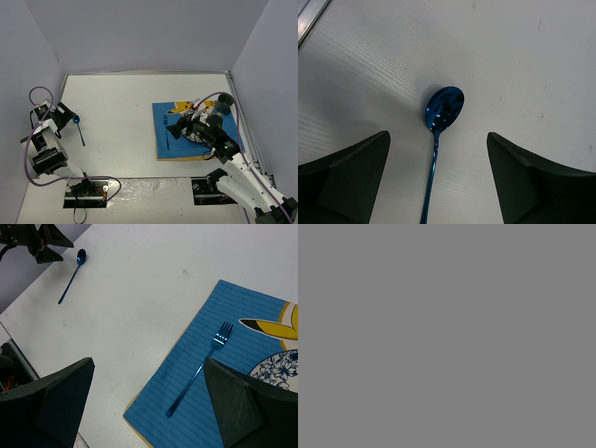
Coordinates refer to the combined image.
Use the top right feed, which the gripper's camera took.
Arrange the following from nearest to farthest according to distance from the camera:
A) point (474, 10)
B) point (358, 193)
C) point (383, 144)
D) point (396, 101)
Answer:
point (358, 193), point (383, 144), point (396, 101), point (474, 10)

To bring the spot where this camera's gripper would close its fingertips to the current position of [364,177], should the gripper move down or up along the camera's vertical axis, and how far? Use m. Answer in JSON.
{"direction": "down", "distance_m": 0.019}

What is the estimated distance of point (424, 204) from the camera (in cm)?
20.7

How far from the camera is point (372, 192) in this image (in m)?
0.12

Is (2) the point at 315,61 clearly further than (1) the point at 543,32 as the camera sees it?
No

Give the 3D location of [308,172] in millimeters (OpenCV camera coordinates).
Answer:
(-52, 22, 68)

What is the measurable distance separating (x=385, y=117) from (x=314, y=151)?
63 millimetres

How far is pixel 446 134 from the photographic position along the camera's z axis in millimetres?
204

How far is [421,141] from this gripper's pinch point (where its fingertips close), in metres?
0.05

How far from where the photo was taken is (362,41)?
0.489ft

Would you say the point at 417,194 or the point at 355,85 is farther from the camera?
the point at 417,194

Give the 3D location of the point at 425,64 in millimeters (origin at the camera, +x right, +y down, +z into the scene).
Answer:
(-19, -49, 177)

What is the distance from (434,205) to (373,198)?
11.6cm

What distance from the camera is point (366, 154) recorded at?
108 millimetres

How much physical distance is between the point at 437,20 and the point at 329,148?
0.499 ft

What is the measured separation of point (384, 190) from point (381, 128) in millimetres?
65

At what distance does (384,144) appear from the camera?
0.456ft

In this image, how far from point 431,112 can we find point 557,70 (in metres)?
0.22

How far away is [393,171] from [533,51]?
0.753 feet

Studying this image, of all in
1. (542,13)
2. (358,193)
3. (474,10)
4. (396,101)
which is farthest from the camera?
(542,13)

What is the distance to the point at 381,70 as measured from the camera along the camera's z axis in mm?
160

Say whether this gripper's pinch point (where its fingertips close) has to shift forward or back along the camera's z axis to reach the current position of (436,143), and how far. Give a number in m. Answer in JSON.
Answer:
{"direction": "forward", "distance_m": 0.046}

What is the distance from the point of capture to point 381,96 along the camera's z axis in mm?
164

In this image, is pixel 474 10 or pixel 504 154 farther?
pixel 474 10

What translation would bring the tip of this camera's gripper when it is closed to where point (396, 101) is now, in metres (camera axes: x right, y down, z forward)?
(-0.040, -0.030, 0.022)

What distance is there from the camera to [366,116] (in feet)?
0.53

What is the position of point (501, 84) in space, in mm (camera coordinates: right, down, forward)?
(71, -38, 228)
